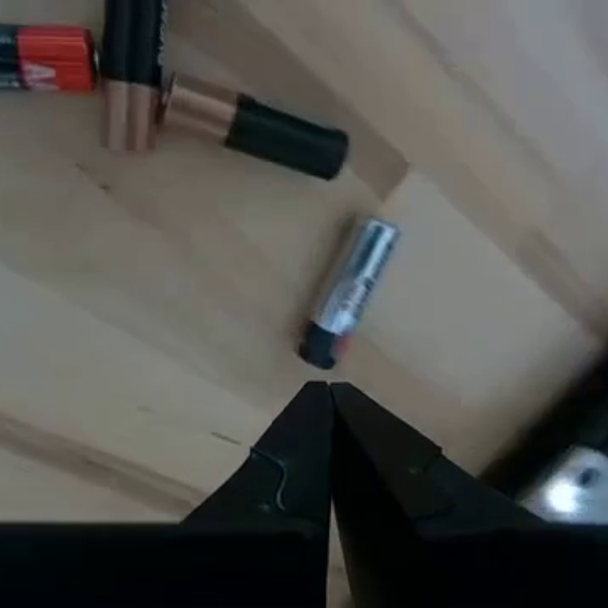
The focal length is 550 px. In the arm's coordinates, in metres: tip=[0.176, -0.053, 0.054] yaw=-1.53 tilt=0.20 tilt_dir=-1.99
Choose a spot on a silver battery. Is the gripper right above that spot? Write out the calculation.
Silver battery: at (342, 291)
Spot straight below the gripper: (274, 277)
Gap right in the picture ~ 0.020 m
Gap up in the picture ~ -0.004 m
Picture right, in the arm's axes = (cos(yaw), sin(yaw)) = (cos(-1.53), sin(-1.53)) = (0.041, -0.999)
Picture up, in the arm's axes = (-sin(yaw), cos(yaw)) = (0.999, 0.041)
Move = gap right * picture right + gap up * picture up = 0.020 * (0.041, -0.999) + (-0.004) * (0.999, 0.041) = (-0.003, -0.020) m
Target = tip + move = (0.176, -0.053) + (-0.003, -0.020) = (0.173, -0.073) m
Distance to move = sqrt((-0.003)**2 + (-0.020)**2) = 0.02022 m
Lined up (within 0.02 m)? 0.02022 >= 0.02, so no
